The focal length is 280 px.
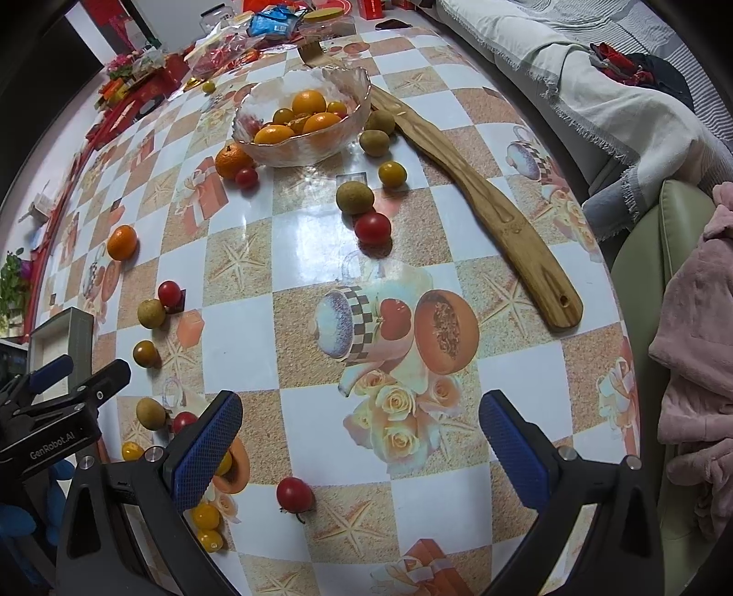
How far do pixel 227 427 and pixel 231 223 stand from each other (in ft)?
0.583

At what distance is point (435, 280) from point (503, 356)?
0.066 m

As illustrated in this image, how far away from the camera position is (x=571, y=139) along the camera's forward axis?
55.6cm

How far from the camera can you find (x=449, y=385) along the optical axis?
0.159m

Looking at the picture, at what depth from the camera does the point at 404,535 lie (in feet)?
0.450

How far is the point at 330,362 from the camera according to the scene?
172 mm

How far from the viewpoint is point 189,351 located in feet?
0.617

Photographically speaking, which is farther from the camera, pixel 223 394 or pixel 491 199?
pixel 491 199

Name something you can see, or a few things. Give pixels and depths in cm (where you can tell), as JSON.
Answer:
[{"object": "glass bowl", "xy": [303, 119]}, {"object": "long wooden spatula", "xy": [481, 202], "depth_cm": 17.4}, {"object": "red tomato", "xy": [294, 493], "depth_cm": 13.8}]

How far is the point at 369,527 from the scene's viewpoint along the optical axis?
142 millimetres

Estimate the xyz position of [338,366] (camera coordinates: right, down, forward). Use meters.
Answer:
(-0.013, 0.033, 0.171)

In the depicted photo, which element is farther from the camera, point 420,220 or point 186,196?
point 186,196

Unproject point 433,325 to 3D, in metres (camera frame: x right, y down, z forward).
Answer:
(0.046, 0.008, 0.170)

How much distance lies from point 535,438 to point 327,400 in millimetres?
124

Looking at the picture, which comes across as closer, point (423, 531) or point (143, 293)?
point (423, 531)

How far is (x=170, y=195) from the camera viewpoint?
9.42 inches

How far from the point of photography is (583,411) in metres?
0.135

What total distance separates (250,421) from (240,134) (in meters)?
0.234
